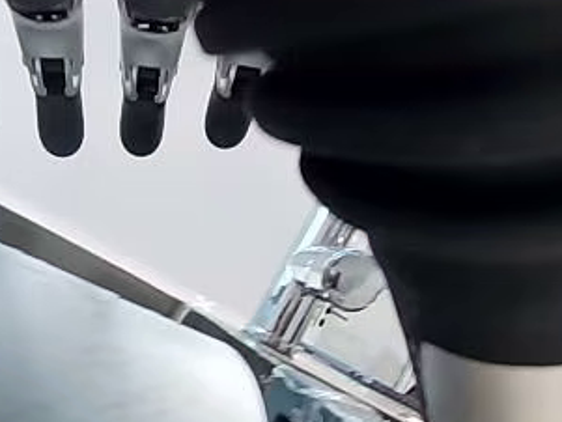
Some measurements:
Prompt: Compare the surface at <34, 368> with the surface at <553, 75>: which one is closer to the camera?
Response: surface at <553, 75>

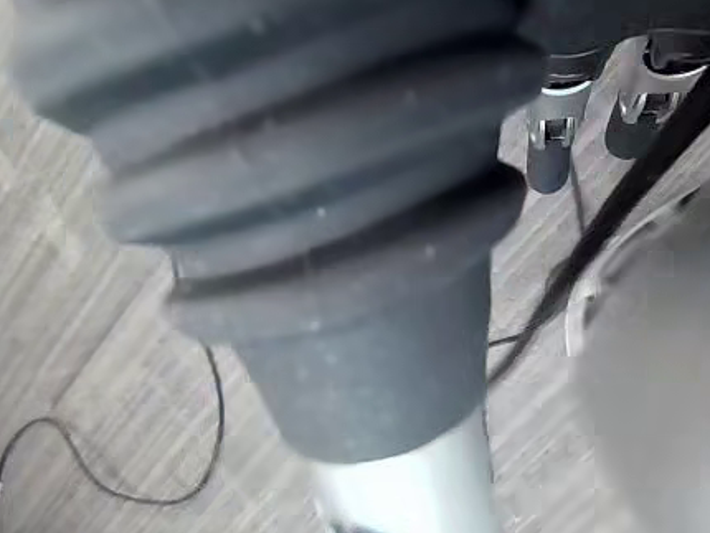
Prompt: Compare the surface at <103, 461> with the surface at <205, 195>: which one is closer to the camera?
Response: surface at <205, 195>

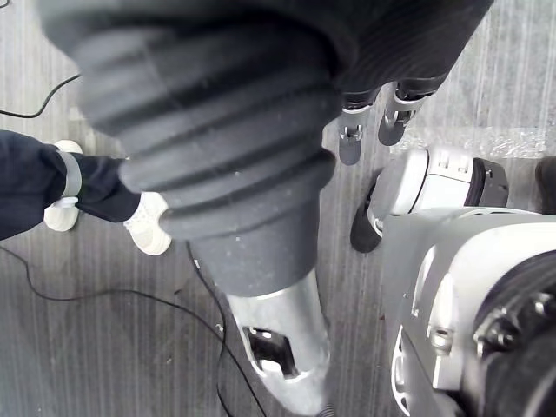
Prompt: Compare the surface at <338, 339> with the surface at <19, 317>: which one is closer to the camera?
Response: surface at <338, 339>

